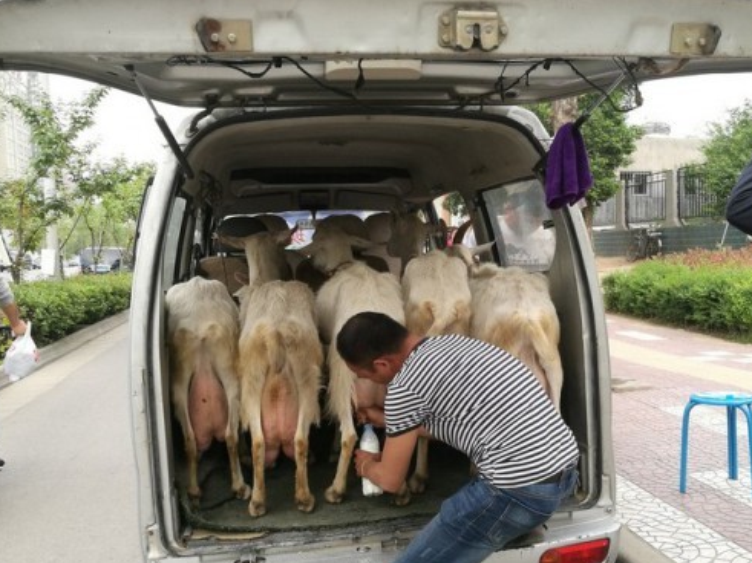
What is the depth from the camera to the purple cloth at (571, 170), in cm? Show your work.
Opposite edges: (559, 128), (574, 205)
Physical size across the view: about 34.9 cm
Size in the image = sqrt((574 - 559)^2 + (205 - 128)^2) = 78 px
Focal length: about 790 px
Depth = focal length * physical size / size in the image = 790 * 34.9 / 78 = 353.5 cm
